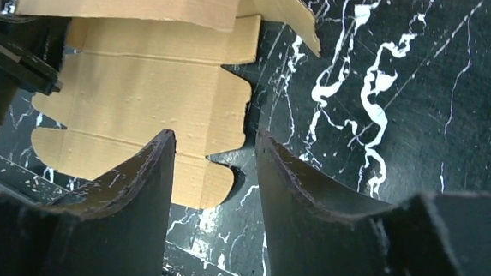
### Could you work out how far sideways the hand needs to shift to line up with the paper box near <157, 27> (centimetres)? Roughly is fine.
7 cm left.

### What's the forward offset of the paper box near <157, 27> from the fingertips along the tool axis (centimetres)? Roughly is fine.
21 cm.

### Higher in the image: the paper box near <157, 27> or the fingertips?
The paper box near <157, 27>.

